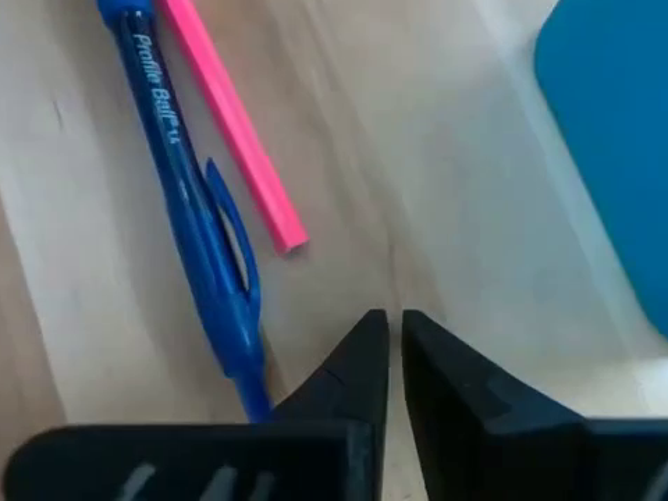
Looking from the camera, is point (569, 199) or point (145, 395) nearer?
point (145, 395)

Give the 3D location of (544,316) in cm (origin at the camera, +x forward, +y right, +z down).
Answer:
(11.9, 5.7, 1.8)

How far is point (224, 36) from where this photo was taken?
0.117 m

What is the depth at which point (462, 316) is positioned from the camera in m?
0.115

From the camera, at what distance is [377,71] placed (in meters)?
0.123

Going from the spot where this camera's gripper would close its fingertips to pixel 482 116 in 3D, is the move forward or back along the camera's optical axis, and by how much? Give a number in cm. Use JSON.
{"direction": "forward", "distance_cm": 1.8}

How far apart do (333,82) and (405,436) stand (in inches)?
3.61

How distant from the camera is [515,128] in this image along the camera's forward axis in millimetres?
128

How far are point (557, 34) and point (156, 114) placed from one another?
107 mm

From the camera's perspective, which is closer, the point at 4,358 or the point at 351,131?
the point at 4,358

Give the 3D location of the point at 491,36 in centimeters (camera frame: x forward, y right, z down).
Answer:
(13.3, 4.7, -6.4)

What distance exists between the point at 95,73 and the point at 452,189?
0.306ft

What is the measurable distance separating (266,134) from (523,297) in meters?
0.080

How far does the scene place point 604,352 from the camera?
0.396 feet

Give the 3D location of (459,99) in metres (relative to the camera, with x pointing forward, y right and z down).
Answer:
(0.127, 0.036, -0.043)

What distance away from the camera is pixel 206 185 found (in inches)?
4.16

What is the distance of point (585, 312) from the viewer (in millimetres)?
122

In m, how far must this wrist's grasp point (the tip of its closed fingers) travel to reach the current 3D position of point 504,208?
0.046

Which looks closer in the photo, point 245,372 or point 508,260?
point 245,372

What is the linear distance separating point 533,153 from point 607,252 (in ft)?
0.117

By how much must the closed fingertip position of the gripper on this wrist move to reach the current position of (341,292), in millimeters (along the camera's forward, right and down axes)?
(2, -14, -9)

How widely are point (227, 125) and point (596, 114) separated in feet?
0.314

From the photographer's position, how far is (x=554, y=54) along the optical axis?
0.407 ft

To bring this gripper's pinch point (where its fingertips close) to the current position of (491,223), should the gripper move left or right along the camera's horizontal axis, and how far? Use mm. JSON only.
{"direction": "right", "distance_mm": 28}

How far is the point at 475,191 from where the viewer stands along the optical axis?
0.401ft
